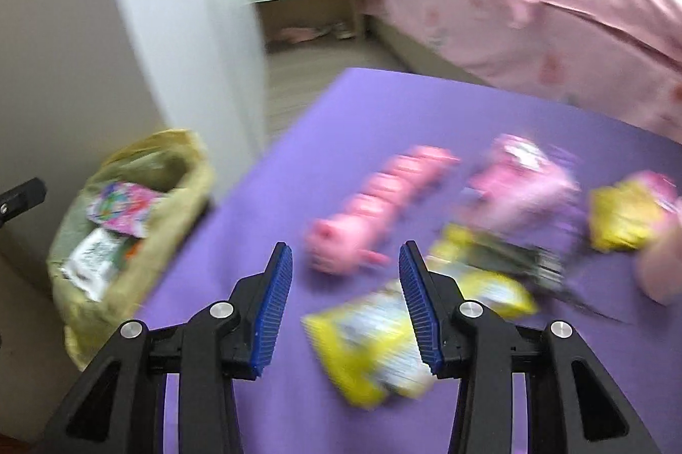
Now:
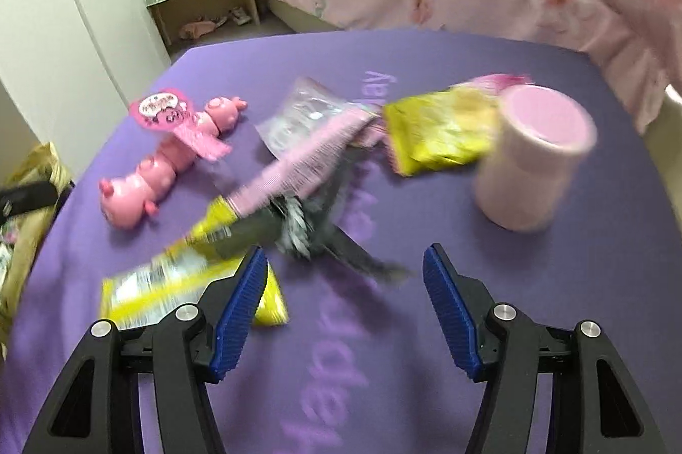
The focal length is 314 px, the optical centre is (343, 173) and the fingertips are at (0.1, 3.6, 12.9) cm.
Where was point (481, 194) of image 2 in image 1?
[642, 272]
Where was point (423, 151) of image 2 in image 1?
[614, 234]
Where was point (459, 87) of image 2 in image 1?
[632, 183]
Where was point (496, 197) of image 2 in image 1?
[654, 277]
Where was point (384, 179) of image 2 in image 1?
[580, 248]
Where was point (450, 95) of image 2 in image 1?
[628, 189]
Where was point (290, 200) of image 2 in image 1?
[539, 249]
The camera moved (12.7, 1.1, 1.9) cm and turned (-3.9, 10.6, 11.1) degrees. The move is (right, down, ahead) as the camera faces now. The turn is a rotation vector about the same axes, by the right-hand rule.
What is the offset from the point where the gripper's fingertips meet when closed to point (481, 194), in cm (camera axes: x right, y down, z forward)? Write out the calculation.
Same point in image 1: (642, 272)
Lens distortion: too large to triangulate
Estimated depth: about 16.9 cm
Right of the camera: about 8.0 cm
Down from the camera: about 1.2 cm
From the fingertips = (right, down, depth) - fingertips = (8.0, 1.2, 16.9) - (0.1, 3.6, 12.9) = (7.9, -2.4, 4.0) cm
Would the fingertips close on that exact spot? no
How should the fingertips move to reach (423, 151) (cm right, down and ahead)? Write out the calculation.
Same point in image 1: (614, 234)
Lens distortion: too large to triangulate
Estimated depth: about 18.9 cm
Right of the camera = (x - centre x) * depth / focal length = (423 - 343) * 18.9 / 314 = 4.8 cm
Down from the camera = (y - centre y) * depth / focal length = (151 - 173) * 18.9 / 314 = -1.3 cm
From the fingertips = (right, down, depth) - fingertips = (4.8, -1.3, 18.9) - (0.1, 3.6, 12.9) = (4.7, -4.9, 6.0) cm
Would the fingertips close on that exact spot? no
